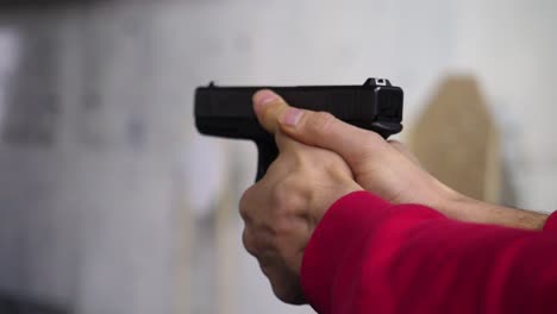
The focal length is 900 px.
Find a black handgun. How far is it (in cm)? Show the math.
Location: (312, 98)
Edge pixels: (195, 119), (402, 100)
Apparent span = sqrt((402 - 195)^2 + (119 - 100)^2) = 208 px
True span: about 18.3 cm
Distance from the camera = focal length * true span / apparent span = 900 * 18.3 / 208 = 79.2 cm
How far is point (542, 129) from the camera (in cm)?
101.5
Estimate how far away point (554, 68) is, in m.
1.002
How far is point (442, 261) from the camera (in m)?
0.520
